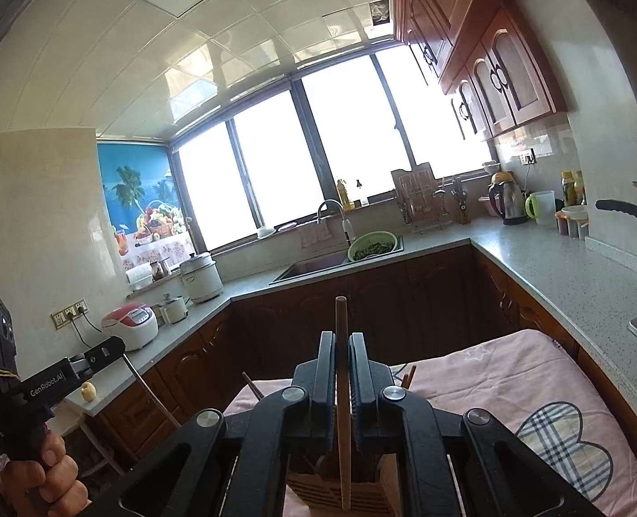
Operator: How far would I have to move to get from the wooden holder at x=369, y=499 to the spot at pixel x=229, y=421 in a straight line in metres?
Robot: 0.30
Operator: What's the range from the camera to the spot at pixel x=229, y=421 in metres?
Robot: 0.07
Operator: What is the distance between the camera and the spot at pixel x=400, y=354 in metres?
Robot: 1.47
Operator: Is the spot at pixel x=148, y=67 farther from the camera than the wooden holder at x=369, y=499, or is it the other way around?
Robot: spot at pixel x=148, y=67
